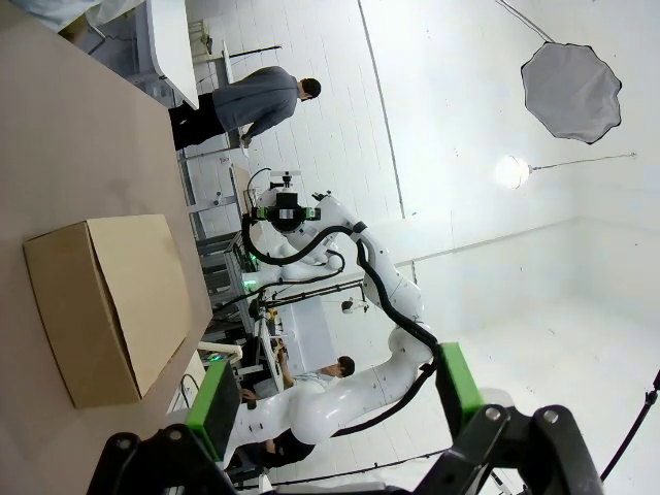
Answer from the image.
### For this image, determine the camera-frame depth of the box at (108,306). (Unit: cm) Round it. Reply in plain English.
The distance between the lens and the box at (108,306) is 30 cm.

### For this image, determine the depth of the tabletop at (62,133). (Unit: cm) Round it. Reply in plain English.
The distance between the lens and the tabletop at (62,133) is 37 cm.

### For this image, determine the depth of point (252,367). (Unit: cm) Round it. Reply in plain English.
The distance between the lens and point (252,367) is 255 cm.

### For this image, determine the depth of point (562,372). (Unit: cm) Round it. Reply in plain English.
The distance between the lens and point (562,372) is 349 cm.

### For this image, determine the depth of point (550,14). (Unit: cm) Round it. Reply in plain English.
The distance between the lens and point (550,14) is 370 cm.

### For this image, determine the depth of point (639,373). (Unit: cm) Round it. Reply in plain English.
The distance between the lens and point (639,373) is 289 cm.

